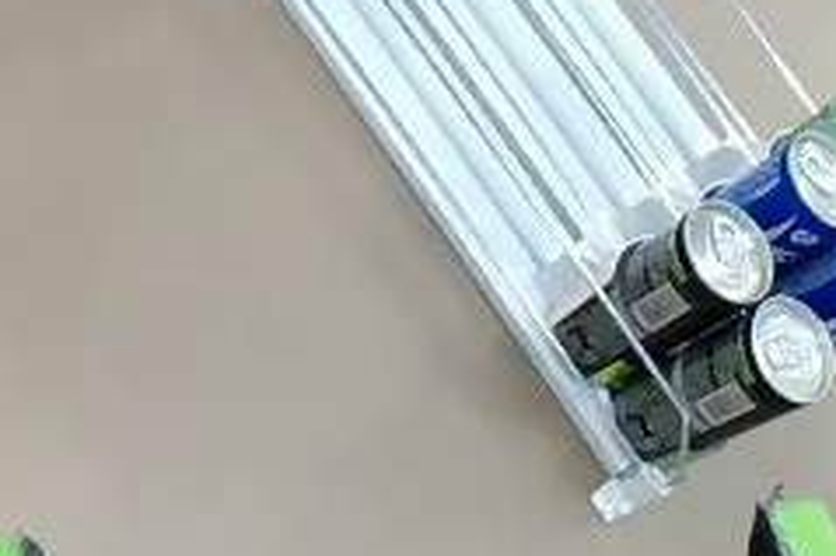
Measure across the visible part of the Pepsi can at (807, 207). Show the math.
Actual size ≈ 5.5 cm
Edge pixels: (767, 154), (835, 243)
Apparent size = √((835 − 767)² + (243 − 154)²) = 112 px
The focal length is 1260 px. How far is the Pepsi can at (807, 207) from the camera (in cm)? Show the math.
Depth = focal length × actual size ÷ apparent size = 1260 × 5.5 ÷ 112 = 61.9 cm
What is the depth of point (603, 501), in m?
0.631
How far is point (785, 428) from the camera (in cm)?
70.9
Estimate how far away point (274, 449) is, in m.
0.577
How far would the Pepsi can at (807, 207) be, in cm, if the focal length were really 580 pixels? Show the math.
Depth = focal length × actual size ÷ apparent size = 580 × 5.5 ÷ 112 = 28.5 cm
